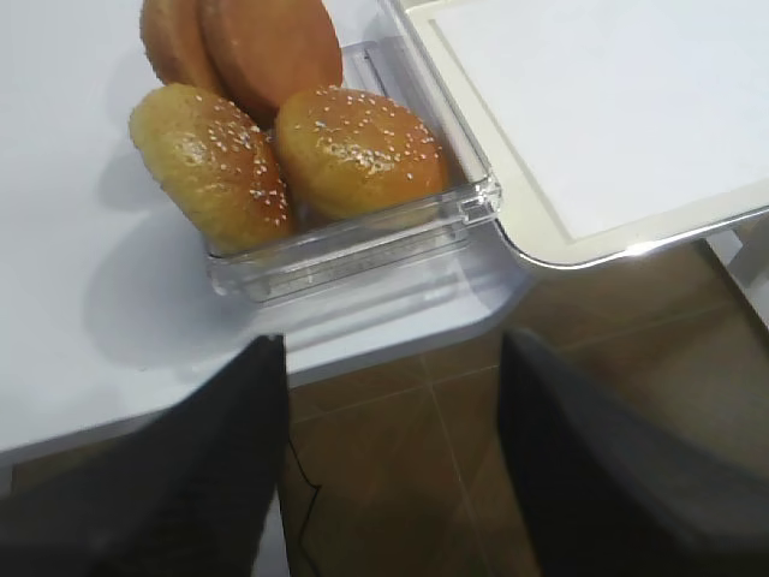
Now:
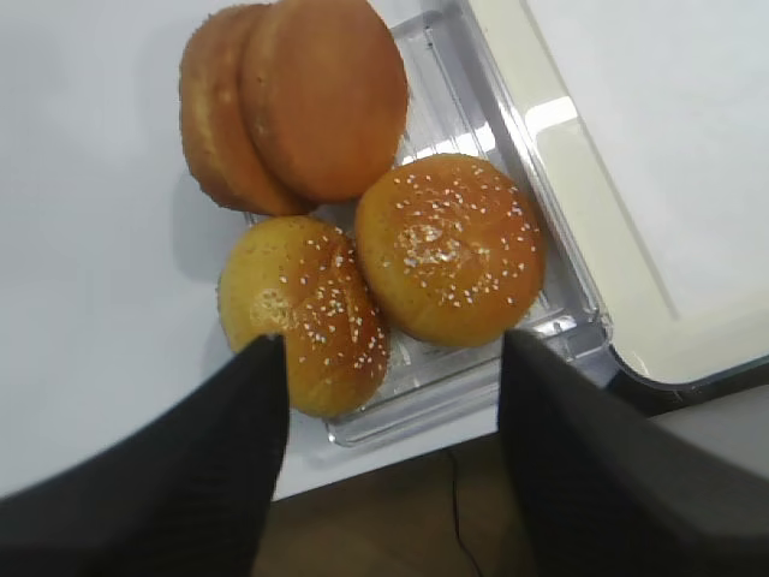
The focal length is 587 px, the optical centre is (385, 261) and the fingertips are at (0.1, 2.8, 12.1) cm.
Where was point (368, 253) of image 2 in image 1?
[284, 126]
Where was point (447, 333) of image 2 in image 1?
[348, 192]
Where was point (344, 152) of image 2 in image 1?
[279, 69]
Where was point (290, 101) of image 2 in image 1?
out of view
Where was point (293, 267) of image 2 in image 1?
[211, 98]
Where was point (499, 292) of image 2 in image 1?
[400, 165]
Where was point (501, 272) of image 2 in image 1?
[403, 151]
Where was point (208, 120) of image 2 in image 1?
out of view
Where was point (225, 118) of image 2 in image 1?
out of view
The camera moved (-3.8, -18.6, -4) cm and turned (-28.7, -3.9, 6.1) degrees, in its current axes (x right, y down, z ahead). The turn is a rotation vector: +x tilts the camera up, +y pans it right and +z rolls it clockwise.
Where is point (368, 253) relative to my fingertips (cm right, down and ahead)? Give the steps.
Match in image 1: (284, 126)
Lens distortion: small
Without the rotation = (284, 126) rotated by (28.7, 3.9, -6.1) degrees = (266, -241)
Shift in y = -241 - 253 = -494 px
Pixels from centre = -241 - 261 = -502 px
Depth = (focal length * move down - pixels from centre * move ahead) / shift = (587 * (-18.6) - (-502) * (-4)) / (-494) = (-10918.2 - 2008) / (-494) = -12926.2 / (-494) = 26.2 cm
Right of the camera = (x - centre x) * depth / focal length = (368 - 385) * 26.2 / 587 = -0.8 cm
Down from the camera = (y - centre y) * depth / focal length = (253 - 261) * 26.2 / 587 = -0.4 cm
From the fingertips = (right, down, depth) - fingertips = (-0.8, -0.4, 26.2) - (0.1, 2.8, 12.1) = (-0.9, -3.2, 14.1) cm
Would closing now pinch that exact spot? no
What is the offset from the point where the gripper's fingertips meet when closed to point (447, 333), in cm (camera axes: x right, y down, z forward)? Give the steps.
Match in image 1: (348, 192)
Lens distortion: small
Without the rotation = (348, 192) rotated by (28.7, 3.9, -6.1) degrees = (358, -151)
Shift in y = -151 - 333 = -484 px
Pixels from centre = -151 - 261 = -412 px
Depth = (focal length * move down - pixels from centre * move ahead) / shift = (587 * (-18.6) - (-412) * (-4)) / (-484) = (-10918.2 - 1648) / (-484) = -12566.2 / (-484) = 26.0 cm
Right of the camera = (x - centre x) * depth / focal length = (447 - 385) * 26.0 / 587 = 2.7 cm
Down from the camera = (y - centre y) * depth / focal length = (333 - 261) * 26.0 / 587 = 3.2 cm
From the fingertips = (right, down, depth) - fingertips = (2.7, 3.2, 26.0) - (0.1, 2.8, 12.1) = (2.6, 0.4, 13.9) cm
Would closing now pinch that exact spot? no
